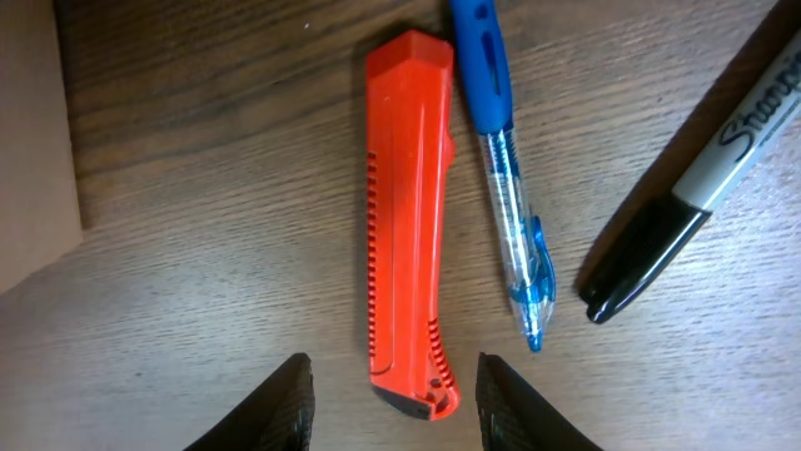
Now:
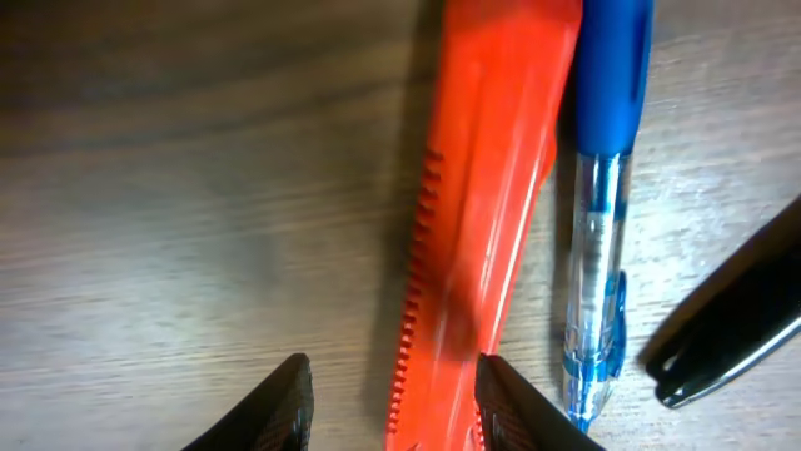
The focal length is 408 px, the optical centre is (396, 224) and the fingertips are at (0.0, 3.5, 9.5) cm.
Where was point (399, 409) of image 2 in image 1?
[374, 344]
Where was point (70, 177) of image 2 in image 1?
[153, 179]
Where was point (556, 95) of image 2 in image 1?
[443, 109]
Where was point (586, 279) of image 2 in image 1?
[507, 224]
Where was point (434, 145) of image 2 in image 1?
[370, 148]
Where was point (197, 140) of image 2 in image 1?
[228, 147]
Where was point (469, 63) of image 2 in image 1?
[382, 96]
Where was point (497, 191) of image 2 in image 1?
[414, 177]
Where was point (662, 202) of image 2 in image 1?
[561, 162]
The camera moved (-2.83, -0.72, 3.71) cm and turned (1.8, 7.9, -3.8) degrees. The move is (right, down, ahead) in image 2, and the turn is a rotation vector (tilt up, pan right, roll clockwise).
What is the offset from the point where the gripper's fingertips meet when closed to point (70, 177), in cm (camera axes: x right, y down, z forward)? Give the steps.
Same point in image 1: (153, 179)
Lens distortion: small
Corrected for the turn = (153, 179) rotated by (-1.8, -7.9, 3.8) degrees = (74, 169)
Shift in y = 169 - 177 = -8 px, too small to triangulate
Depth ≈ 10.1 cm
Right of the camera = (x - centre x) · depth / focal length = (70 - 396) · 10.1 / 408 = -8.1 cm
Down from the camera = (y - centre y) · depth / focal length = (177 - 224) · 10.1 / 408 = -1.2 cm
From the fingertips = (right, down, depth) - fingertips = (-8.1, -1.2, 10.1) - (0.0, 3.5, 9.5) = (-8.1, -4.7, 0.6) cm
If I closed now, would that point be between the fingertips? no
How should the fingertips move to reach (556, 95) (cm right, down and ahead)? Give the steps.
Same point in image 1: (443, 109)
Lens distortion: small
Corrected for the turn = (443, 109) rotated by (-1.8, -7.9, 3.8) degrees = (393, 125)
Shift in x = 393 - 556 = -163 px
Pixels from centre = 393 - 396 = -3 px
Depth = (focal length · move right - pixels from centre · move ahead) / shift = (408 · (-2.83) - (-3) · 3.71) / (-163) = (-1154.64 - (-11.13)) / (-163) = -1143.51 / (-163) = 7.0 cm
Right of the camera = (x - centre x) · depth / focal length = (556 - 396) · 7.0 / 408 = 2.7 cm
Down from the camera = (y - centre y) · depth / focal length = (95 - 224) · 7.0 / 408 = -2.2 cm
From the fingertips = (right, down, depth) - fingertips = (2.7, -2.2, 7.0) - (0.0, 3.5, 9.5) = (2.7, -5.7, -2.5) cm
If I closed now, would that point be between the fingertips? no
